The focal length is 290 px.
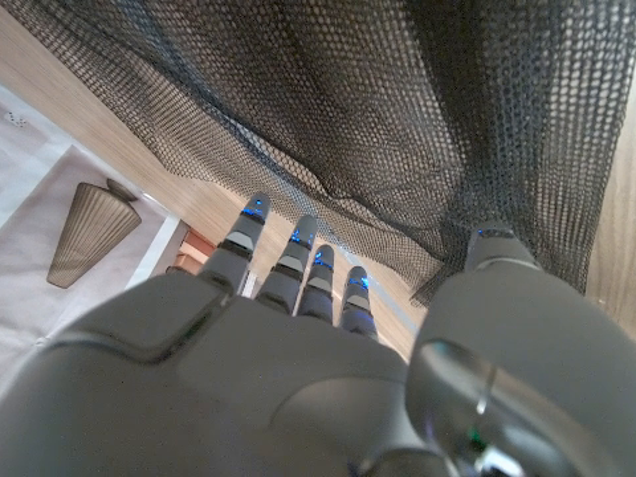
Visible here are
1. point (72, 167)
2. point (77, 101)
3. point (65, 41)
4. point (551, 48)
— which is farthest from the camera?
point (72, 167)

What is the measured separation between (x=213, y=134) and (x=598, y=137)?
9.78 inches

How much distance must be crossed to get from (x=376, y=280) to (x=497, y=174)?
222mm

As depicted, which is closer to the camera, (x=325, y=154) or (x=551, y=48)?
(x=551, y=48)

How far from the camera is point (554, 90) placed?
128mm

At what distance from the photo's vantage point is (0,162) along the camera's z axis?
0.330 meters

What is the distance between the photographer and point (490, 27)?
0.390 feet

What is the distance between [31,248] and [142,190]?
130mm

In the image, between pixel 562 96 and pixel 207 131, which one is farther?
pixel 207 131

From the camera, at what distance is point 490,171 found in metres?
0.172

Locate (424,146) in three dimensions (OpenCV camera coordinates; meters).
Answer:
(0.064, -0.051, 0.175)

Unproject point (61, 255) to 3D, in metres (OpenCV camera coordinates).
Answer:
(-0.298, 0.019, 0.358)

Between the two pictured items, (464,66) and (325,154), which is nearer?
(464,66)

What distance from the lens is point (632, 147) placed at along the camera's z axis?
0.447ft

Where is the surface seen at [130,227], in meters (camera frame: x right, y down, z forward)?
(-0.252, -0.013, 0.411)

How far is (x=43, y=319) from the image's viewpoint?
0.344 m

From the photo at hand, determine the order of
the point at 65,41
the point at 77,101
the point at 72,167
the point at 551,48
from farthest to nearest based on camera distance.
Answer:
the point at 72,167
the point at 77,101
the point at 65,41
the point at 551,48

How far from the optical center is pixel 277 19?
0.151 m

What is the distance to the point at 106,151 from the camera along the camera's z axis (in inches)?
14.39

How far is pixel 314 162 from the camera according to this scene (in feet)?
0.755

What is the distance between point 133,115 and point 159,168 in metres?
0.112

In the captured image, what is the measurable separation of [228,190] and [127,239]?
185mm

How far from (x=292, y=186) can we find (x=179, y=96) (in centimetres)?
10.5
